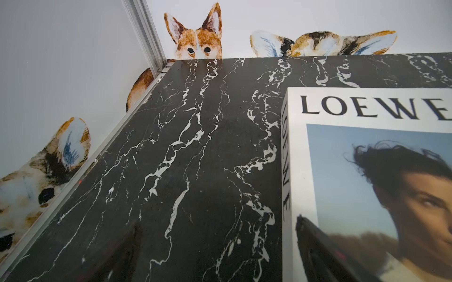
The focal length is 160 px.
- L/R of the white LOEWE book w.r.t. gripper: Right
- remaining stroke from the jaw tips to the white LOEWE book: 6.2 cm
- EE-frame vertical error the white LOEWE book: Up by 2.1 cm
